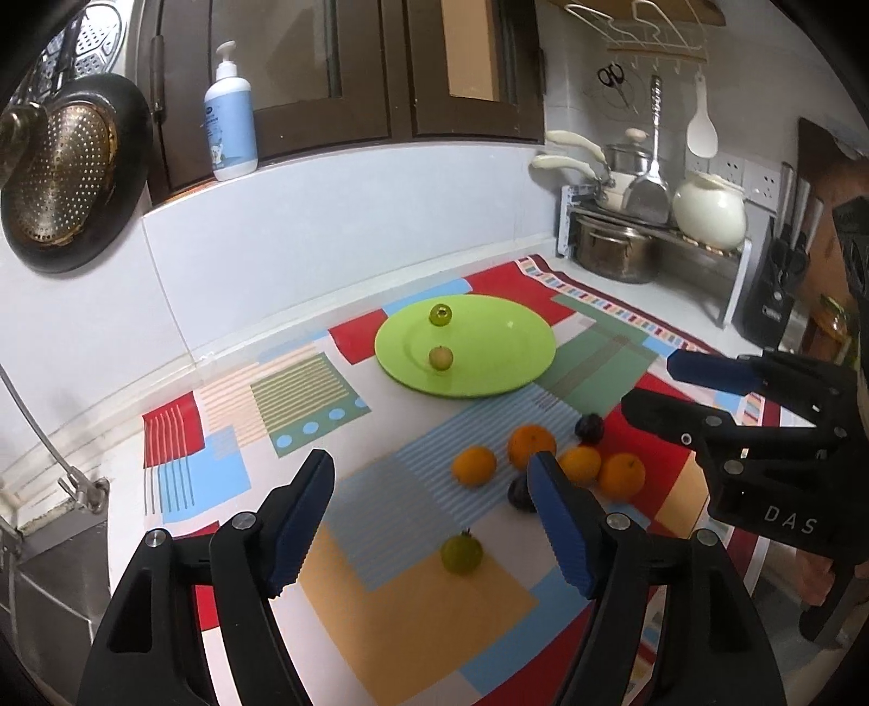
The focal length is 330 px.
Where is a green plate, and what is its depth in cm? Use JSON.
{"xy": [502, 344], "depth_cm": 41.3}
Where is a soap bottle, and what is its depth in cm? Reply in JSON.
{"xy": [231, 131], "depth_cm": 25.7}
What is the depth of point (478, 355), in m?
0.400
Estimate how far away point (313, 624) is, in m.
0.169
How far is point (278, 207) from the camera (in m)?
0.341
